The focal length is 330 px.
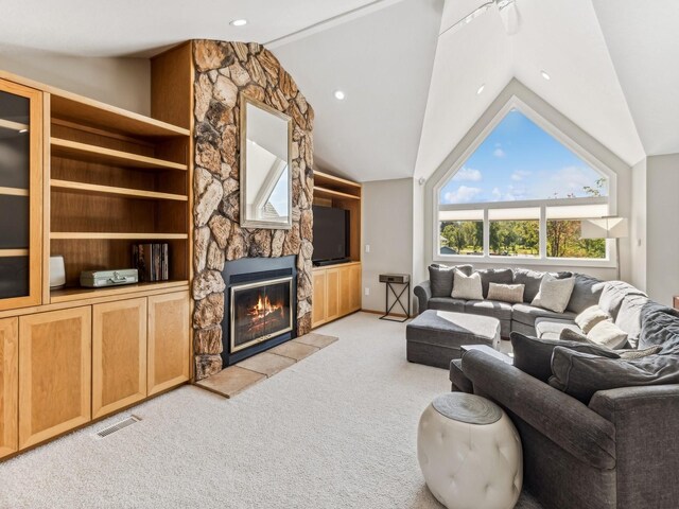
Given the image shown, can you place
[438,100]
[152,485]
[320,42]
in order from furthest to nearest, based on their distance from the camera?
[438,100]
[320,42]
[152,485]

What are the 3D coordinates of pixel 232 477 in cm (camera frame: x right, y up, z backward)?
(-60, -126, -189)

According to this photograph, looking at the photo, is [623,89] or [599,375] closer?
[599,375]

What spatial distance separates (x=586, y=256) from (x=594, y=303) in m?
1.36

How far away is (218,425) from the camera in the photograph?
2396mm

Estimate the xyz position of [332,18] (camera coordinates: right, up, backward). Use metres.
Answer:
(-0.06, 2.21, -3.12)

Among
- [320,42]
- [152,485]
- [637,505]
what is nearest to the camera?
[637,505]

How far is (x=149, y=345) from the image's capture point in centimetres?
271

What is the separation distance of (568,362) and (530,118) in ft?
16.9

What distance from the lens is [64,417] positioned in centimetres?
223

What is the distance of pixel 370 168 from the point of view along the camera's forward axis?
5.54 meters

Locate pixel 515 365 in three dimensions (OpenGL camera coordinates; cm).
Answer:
(98, -62, -185)

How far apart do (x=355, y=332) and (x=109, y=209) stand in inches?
128

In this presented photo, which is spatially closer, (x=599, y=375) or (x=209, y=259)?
(x=599, y=375)

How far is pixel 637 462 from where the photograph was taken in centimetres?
133

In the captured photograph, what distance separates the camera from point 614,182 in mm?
4961

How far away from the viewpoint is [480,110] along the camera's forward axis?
5.45m

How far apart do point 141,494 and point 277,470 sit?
0.70 meters

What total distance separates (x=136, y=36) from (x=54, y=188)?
1378 mm

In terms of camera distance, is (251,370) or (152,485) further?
(251,370)

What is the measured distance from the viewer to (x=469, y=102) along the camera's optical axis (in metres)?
4.88

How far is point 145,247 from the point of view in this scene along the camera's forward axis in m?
2.97

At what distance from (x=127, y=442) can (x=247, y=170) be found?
255cm
